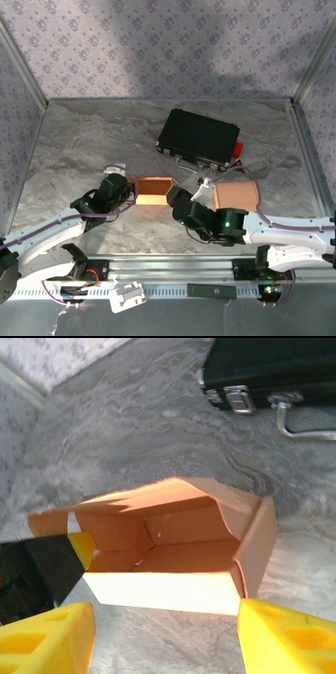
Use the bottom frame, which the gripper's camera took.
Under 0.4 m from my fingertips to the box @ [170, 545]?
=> yes
